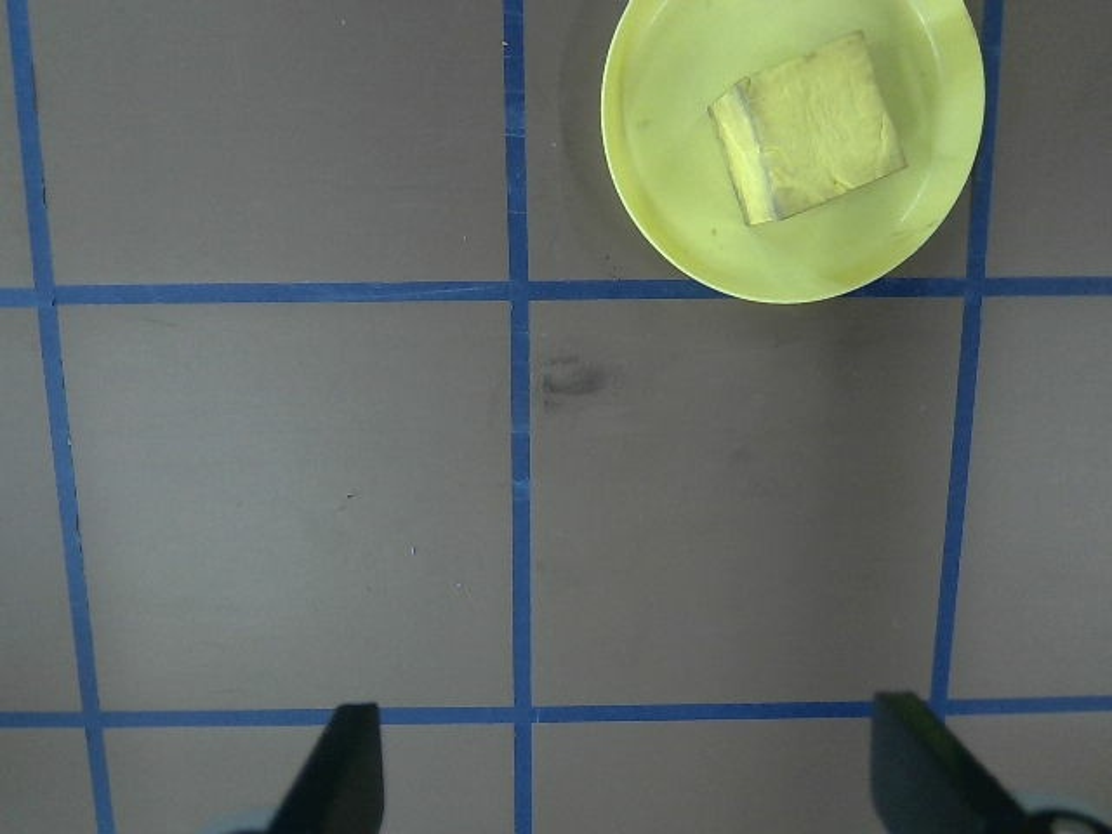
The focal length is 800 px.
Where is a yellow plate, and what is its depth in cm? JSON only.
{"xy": [678, 51], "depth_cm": 39.0}
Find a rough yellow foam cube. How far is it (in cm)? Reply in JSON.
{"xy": [805, 125], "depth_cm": 34.0}
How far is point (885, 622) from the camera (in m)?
0.450
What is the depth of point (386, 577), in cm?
44.0
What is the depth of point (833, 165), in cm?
34.3
